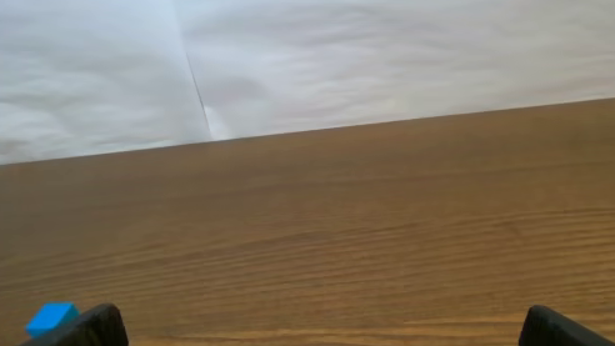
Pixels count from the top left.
What forward advance puts the fingertips level with the blue cube at (58,312)? Tell me briefly.
Answer:
Looks like 173 mm.
How far is the blue cube at (58,312) displaced sideways from the gripper fingers? Tell me briefly.
Answer:
Roughly 221 mm left.
